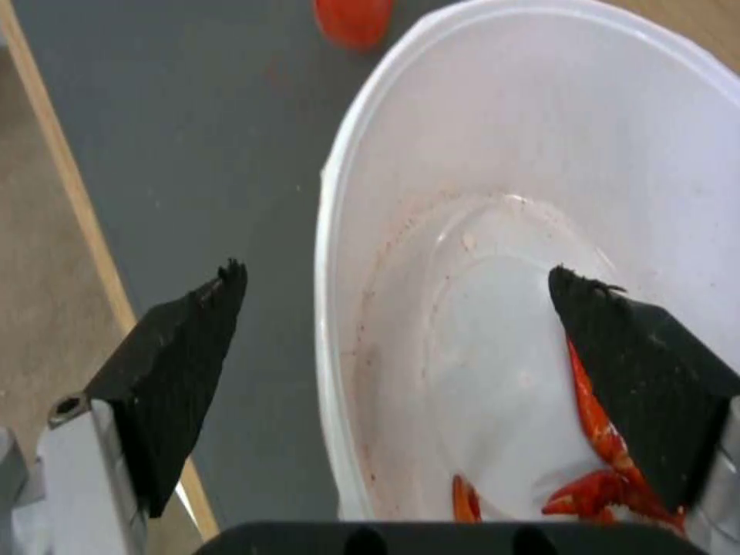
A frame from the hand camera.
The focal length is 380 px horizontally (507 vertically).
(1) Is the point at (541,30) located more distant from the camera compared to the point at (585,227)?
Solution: no
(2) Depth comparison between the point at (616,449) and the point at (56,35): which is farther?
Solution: The point at (56,35) is the farther one.
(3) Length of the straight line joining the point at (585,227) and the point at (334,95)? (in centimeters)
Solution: Roughly 17.5 centimetres.
